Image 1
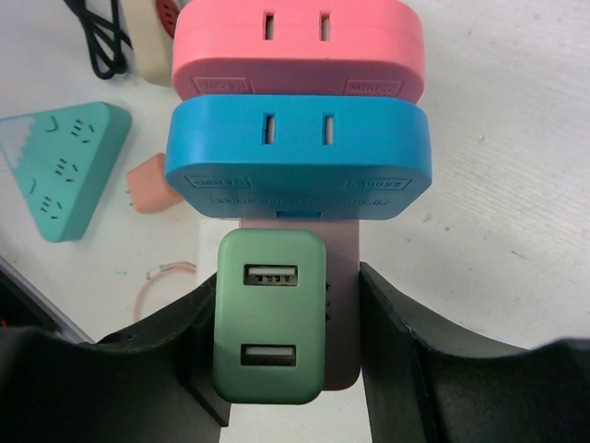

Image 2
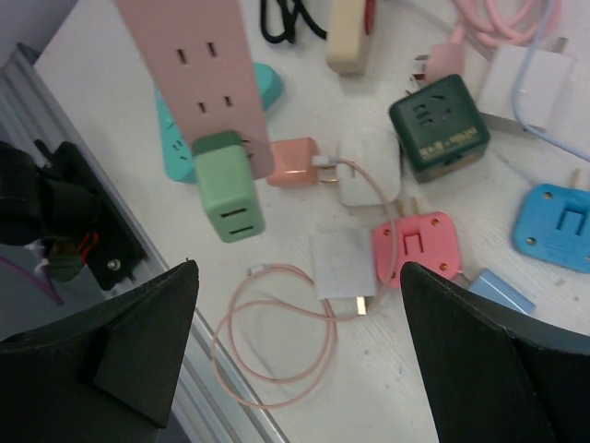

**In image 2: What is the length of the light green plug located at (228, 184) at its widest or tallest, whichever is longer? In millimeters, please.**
It's 53 mm long.

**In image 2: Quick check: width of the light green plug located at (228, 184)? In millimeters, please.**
The light green plug located at (228, 184): about 25 mm.

